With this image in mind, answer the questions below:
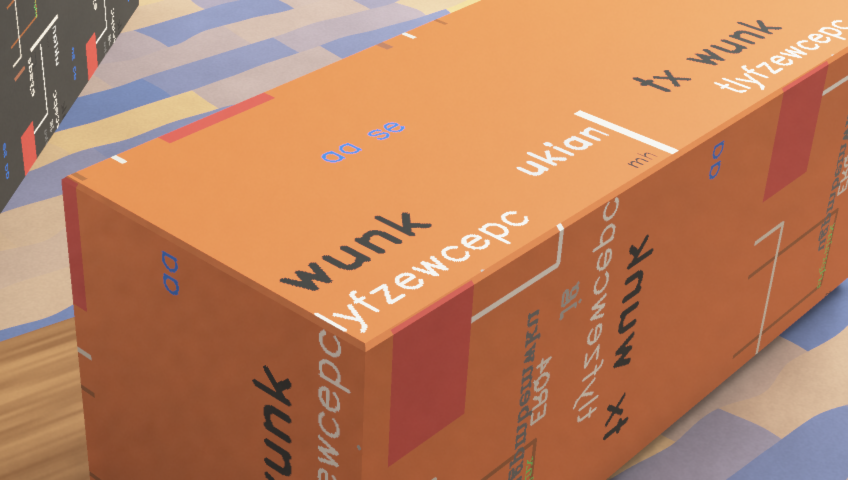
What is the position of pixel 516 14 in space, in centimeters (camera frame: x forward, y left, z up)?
(32.8, -2.0, 5.0)

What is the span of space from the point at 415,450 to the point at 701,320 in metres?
0.096

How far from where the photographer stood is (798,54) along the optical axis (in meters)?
0.316

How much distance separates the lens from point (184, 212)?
0.250 meters

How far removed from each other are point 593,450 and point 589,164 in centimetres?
6.2

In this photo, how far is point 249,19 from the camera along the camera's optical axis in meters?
0.506

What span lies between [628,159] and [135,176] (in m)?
0.089

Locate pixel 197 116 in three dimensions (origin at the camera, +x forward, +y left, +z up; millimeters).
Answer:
(444, 68, 37)

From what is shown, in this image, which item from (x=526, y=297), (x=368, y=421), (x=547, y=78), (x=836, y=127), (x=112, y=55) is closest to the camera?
(x=368, y=421)

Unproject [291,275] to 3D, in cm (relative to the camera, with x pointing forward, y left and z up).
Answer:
(23.5, 2.1, -0.6)

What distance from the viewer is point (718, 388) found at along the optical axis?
341 mm

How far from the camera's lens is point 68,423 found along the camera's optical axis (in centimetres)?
31.7

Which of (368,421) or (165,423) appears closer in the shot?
(368,421)

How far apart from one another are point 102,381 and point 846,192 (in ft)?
0.597

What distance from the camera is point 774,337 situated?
0.354 meters

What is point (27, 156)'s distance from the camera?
408mm

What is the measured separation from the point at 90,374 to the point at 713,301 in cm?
13.0

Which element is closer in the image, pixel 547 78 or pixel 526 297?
pixel 526 297

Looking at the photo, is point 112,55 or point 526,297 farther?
point 112,55

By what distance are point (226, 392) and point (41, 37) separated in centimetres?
19.5

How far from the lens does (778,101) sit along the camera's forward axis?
30.2 centimetres

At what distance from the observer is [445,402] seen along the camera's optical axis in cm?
24.4

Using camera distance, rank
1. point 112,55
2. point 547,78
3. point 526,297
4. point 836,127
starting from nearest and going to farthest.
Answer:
1. point 526,297
2. point 547,78
3. point 836,127
4. point 112,55
